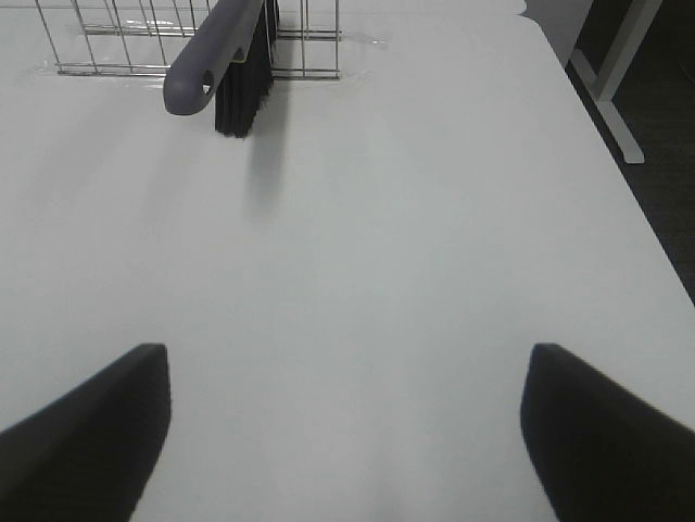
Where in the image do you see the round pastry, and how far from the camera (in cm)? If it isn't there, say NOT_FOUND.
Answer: NOT_FOUND
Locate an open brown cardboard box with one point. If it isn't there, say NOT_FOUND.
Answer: NOT_FOUND
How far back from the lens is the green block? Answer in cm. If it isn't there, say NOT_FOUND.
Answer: NOT_FOUND
